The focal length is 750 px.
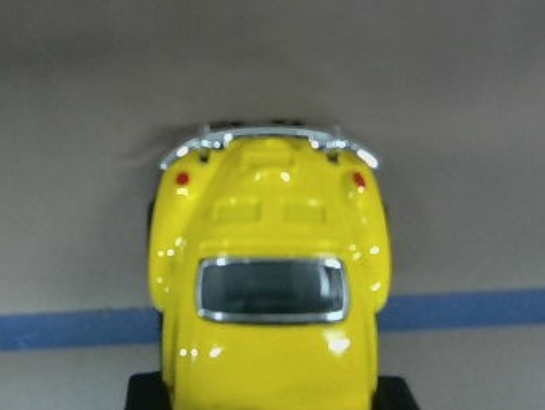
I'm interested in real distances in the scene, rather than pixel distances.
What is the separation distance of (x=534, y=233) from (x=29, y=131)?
0.359ft

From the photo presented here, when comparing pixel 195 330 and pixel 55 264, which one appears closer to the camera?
pixel 195 330

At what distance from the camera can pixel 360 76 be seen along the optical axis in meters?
0.147

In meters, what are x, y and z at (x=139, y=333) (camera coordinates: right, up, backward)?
(-0.031, -0.030, -0.173)

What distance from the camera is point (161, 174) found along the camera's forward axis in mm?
153

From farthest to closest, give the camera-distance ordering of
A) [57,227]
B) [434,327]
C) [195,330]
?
[434,327] > [57,227] > [195,330]

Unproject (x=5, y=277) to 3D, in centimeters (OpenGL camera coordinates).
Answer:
(-5.9, -1.6, -16.3)

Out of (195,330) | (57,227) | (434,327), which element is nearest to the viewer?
(195,330)

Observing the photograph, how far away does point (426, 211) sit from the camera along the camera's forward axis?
0.163 metres

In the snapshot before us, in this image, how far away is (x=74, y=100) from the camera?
144 millimetres

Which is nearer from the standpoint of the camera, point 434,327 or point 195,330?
point 195,330

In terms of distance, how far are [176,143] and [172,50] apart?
0.065 ft

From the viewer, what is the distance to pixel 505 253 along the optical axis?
0.557ft

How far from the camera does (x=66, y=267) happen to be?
0.534 feet

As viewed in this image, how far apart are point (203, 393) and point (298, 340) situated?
0.019 metres

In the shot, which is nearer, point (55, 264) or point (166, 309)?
point (166, 309)

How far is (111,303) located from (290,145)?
0.058m

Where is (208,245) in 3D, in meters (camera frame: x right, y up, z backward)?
(-0.011, -0.007, -0.133)

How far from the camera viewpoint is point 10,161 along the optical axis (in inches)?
5.87

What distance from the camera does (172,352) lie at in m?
0.138

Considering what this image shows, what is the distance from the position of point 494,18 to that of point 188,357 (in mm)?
85

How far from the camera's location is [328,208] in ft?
0.452

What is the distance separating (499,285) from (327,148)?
57 mm
